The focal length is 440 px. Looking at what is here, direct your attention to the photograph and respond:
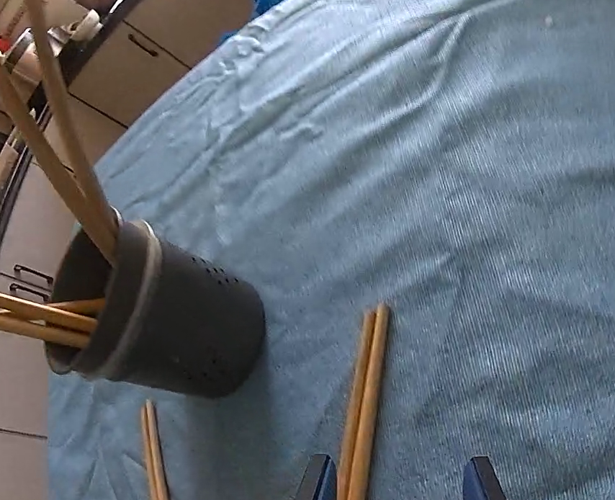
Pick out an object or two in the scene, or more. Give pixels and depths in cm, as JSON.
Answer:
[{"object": "dark utensil holder", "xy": [182, 324], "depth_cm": 20.0}, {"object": "blue cloth", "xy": [549, 179], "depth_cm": 17.6}]

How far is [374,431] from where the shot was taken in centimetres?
17.6

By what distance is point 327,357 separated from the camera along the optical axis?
20.9cm

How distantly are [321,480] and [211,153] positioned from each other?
12.44 inches

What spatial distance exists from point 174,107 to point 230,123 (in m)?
0.15

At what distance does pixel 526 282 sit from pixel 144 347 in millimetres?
167

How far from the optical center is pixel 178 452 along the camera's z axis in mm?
251

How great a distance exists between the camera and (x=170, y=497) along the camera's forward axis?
242 millimetres

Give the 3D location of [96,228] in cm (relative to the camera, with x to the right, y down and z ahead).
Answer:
(-8.9, -1.3, 17.2)

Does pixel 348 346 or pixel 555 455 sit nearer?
pixel 555 455

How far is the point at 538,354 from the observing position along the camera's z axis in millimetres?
148

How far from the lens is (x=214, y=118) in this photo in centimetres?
39.6

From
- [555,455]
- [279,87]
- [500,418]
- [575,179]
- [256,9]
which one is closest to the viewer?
[555,455]

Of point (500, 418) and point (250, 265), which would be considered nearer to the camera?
point (500, 418)

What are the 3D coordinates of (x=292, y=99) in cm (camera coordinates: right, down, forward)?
(-1.5, -11.5, 32.5)

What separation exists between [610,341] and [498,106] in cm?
13.5

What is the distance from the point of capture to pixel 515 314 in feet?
0.53

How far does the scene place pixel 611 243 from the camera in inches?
5.79
